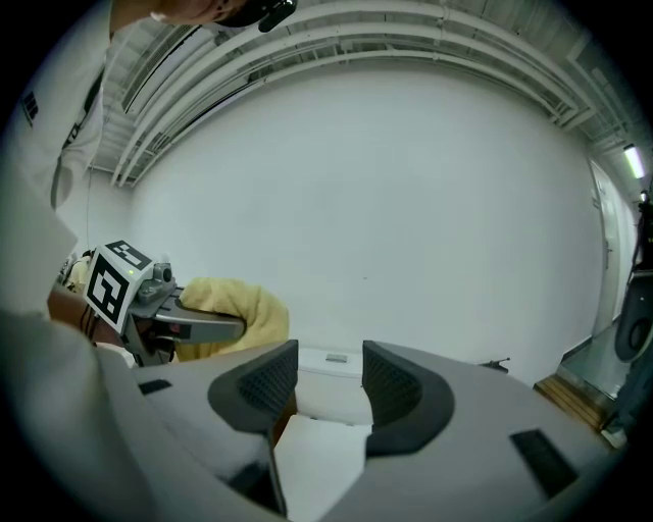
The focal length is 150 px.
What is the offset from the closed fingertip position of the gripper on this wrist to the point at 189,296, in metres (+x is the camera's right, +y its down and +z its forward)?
(-0.168, -0.012, 0.046)

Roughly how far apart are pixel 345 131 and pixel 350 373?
1.185 m

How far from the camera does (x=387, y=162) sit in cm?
66.9

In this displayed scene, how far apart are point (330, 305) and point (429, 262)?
0.515 metres

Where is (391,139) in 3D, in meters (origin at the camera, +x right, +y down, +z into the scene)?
(0.337, -0.668, 0.657)

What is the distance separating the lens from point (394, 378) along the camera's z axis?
0.222ft

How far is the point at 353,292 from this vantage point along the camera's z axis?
0.720 m

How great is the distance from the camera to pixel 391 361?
7.1 centimetres

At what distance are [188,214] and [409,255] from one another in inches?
65.28

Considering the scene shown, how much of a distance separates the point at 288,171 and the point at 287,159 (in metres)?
0.089

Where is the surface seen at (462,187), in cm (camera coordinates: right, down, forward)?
(67.9, -38.9, 58.3)

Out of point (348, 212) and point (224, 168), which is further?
point (224, 168)

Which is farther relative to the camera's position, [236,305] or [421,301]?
[421,301]

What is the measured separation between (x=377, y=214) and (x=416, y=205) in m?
0.199

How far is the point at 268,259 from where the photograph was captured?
2.693ft

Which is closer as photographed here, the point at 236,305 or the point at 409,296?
the point at 236,305

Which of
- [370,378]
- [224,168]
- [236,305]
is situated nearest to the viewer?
[370,378]

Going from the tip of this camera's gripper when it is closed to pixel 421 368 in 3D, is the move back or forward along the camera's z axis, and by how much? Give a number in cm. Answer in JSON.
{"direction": "back", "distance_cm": 4.8}

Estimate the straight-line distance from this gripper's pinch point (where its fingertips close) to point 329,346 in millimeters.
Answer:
751

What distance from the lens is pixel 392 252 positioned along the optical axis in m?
0.676

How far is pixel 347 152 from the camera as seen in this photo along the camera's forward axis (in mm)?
711

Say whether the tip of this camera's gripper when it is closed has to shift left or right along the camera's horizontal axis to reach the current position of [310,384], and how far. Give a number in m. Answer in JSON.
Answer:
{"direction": "left", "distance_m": 0.067}

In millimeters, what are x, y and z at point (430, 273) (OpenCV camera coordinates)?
(471, 46, 638)

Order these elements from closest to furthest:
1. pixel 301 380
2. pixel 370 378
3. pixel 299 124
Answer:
pixel 370 378, pixel 301 380, pixel 299 124

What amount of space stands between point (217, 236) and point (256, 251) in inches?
14.75

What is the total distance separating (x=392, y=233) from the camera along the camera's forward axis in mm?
674

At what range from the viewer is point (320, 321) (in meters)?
0.760
